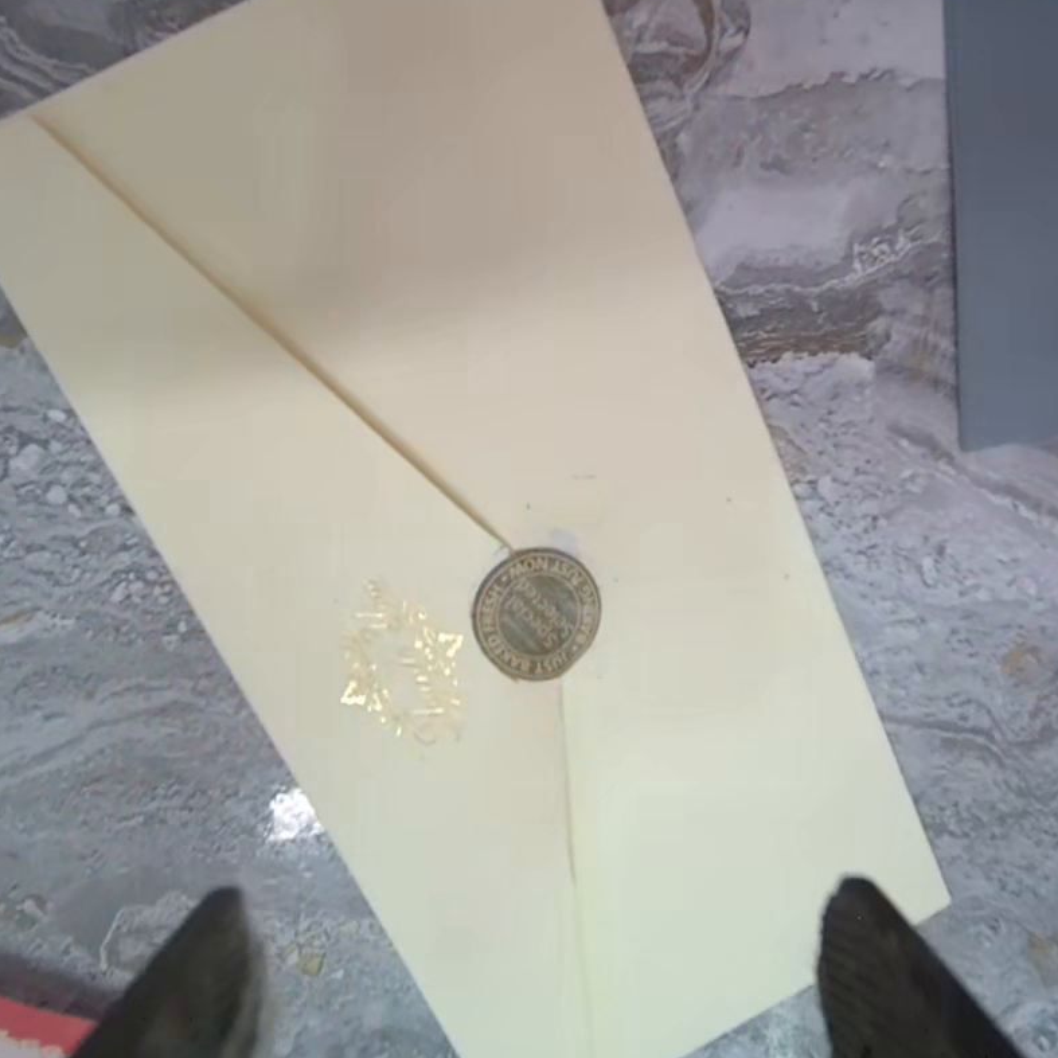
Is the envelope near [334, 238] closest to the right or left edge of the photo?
Left
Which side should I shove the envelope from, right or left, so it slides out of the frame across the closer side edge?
Right
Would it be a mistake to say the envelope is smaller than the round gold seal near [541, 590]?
Yes
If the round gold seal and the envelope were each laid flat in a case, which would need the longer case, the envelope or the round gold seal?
The envelope
